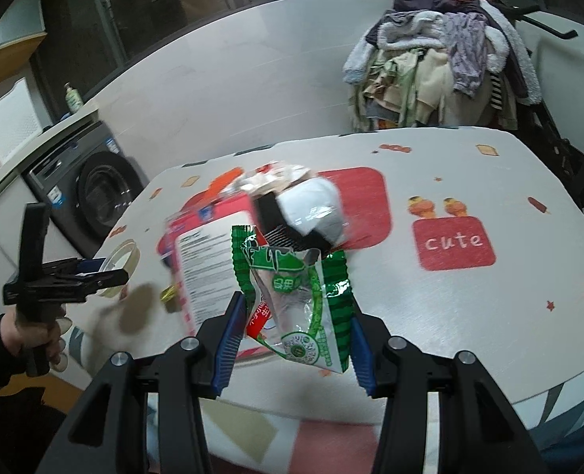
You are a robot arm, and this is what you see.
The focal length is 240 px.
Operator: Tell me the distance between the camera and point (426, 172). Roughly is fine.
Robot: approx. 323 millimetres
Operator: How far into the scene is point (288, 213), counting from the camera? Roughly is fine.
Robot: approx. 247 millimetres
Operator: Of the two, point (404, 79) and point (138, 230), which one is farther back?
Robot: point (404, 79)
Operator: Compare the depth of point (299, 313) and point (157, 123). Which is farther?
Robot: point (157, 123)
Operator: From this vantage point, how far off is point (222, 355)? Roughly is fine.
Robot: approx. 75 millimetres
